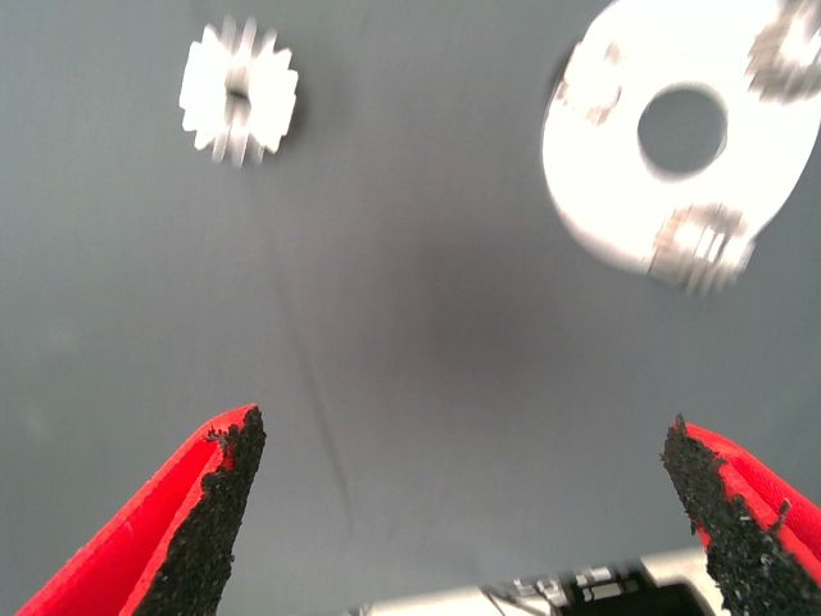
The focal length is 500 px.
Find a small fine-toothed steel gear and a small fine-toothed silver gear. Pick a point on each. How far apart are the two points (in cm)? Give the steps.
Small fine-toothed steel gear: pixel (237, 99), depth ≈ 22.9 cm
Small fine-toothed silver gear: pixel (706, 249), depth ≈ 27.0 cm
Offset in the image plane ≈ 24.7 cm
Depth offset = 27.0 − 22.9 = 4.1 cm
Total distance = √(offset in the image plane² + depth offset²) = √(24.7² + 4.1²) = 25.0 cm
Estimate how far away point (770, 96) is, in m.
0.24
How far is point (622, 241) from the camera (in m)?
0.27
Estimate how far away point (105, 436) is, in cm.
30.9
